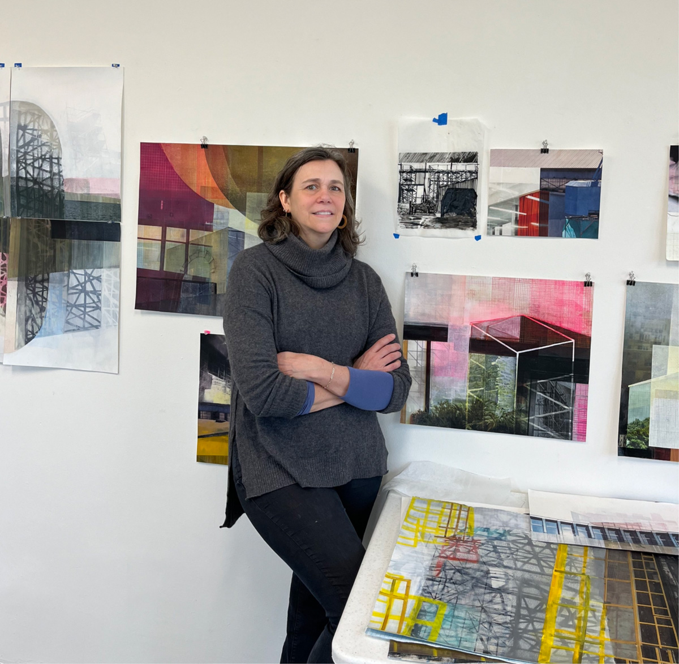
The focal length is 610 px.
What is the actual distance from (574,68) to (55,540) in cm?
208

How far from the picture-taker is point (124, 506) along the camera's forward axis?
6.35 feet

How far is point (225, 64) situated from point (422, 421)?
1.14 m

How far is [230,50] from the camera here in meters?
1.71

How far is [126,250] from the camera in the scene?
1847mm

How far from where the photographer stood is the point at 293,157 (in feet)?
4.99

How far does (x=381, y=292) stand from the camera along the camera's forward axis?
5.24 ft

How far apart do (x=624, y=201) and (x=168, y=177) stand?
1.25 m

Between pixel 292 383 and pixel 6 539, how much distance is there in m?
1.35

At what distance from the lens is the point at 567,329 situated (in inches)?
63.4

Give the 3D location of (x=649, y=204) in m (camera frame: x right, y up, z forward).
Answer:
(0.78, 0.32, 1.54)

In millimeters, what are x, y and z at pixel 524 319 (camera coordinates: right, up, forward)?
(494, 33, 1635)

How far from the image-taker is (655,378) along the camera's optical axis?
1.57m

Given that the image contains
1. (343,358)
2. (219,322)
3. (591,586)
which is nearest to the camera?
(591,586)

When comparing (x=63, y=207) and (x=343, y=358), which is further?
(x=63, y=207)

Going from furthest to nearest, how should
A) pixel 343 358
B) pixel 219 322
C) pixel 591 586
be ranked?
pixel 219 322 → pixel 343 358 → pixel 591 586

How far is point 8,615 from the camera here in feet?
6.73

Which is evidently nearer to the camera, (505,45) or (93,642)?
(505,45)

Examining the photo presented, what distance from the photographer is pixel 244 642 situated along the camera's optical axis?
1.90 meters

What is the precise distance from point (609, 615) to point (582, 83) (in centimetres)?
122

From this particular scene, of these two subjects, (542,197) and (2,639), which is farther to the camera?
(2,639)

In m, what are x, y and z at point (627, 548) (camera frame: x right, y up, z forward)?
(0.60, -0.45, 1.27)

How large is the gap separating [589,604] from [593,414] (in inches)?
26.1
